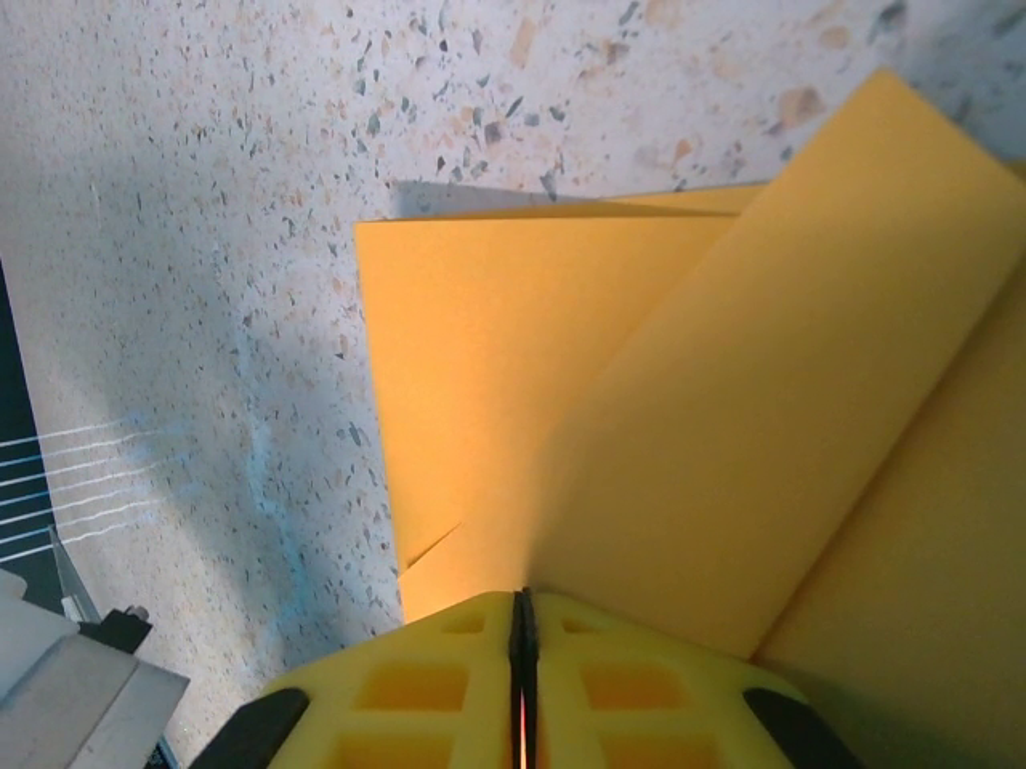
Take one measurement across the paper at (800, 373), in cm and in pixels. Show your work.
Physical size ≈ 6.3 cm
Opposite edges: (589, 600), (996, 165)
Size in pixels = sqrt((996 - 589)^2 + (600 - 165)^2) = 596 px
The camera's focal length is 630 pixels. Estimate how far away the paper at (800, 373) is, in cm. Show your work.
Distance = focal length * physical size / size in pixels = 630 * 6.3 / 596 = 6.7 cm
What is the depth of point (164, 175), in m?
0.180
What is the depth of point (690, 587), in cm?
7.1
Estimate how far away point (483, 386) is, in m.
0.088
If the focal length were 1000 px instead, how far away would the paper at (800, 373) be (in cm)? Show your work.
Distance = focal length * physical size / size in pixels = 1000 * 6.3 / 596 = 10.6 cm
